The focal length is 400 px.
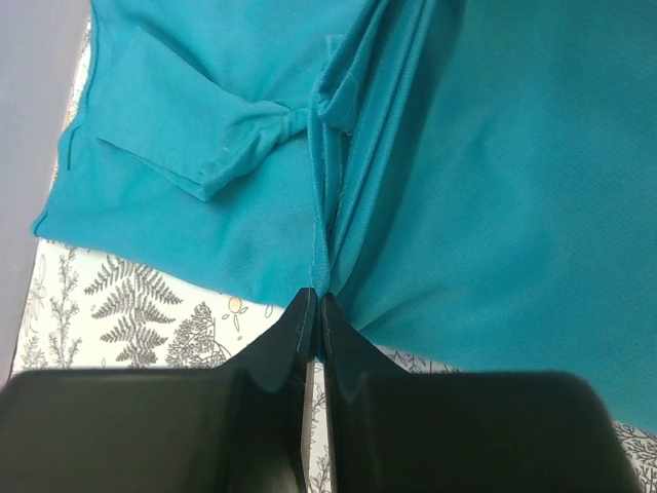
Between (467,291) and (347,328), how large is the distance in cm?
7.4

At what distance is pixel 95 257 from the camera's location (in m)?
0.278

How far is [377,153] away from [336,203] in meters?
0.024

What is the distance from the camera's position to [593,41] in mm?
141

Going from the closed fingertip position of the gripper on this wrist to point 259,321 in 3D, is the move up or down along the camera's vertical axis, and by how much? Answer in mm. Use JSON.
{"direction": "down", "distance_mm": 20}

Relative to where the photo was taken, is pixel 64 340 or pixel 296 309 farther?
pixel 64 340

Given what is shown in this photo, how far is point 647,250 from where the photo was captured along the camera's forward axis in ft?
0.440

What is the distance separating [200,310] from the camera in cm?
23.2

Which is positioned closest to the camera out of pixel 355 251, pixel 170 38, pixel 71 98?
pixel 355 251

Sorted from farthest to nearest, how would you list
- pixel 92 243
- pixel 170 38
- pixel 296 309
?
pixel 92 243 → pixel 170 38 → pixel 296 309

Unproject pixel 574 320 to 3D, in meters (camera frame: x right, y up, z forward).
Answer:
(0.092, -0.026, 0.144)

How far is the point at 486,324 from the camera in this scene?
0.155m

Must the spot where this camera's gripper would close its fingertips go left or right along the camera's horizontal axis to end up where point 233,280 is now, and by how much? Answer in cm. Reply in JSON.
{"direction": "left", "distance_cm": 4.4}

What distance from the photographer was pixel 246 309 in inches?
8.58

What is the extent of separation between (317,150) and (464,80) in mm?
66

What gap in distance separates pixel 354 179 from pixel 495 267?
6.4 cm

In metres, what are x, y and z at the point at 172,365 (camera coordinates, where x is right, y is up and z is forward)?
(-0.087, -0.068, 0.237)

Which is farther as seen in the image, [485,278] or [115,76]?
[115,76]

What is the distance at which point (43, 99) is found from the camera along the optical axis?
12.50 inches

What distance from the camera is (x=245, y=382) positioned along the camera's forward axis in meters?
0.035

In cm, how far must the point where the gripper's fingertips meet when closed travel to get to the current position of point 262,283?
6.1

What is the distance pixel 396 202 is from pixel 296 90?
85 mm

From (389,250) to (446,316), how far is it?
35mm

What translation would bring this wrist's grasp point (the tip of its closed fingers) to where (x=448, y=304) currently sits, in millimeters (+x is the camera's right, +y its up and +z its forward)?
(52, -4, 11)

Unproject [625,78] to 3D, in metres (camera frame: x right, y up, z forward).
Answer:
(0.104, 0.059, 0.136)

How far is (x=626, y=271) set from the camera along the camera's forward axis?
13.7cm

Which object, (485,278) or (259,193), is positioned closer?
(485,278)
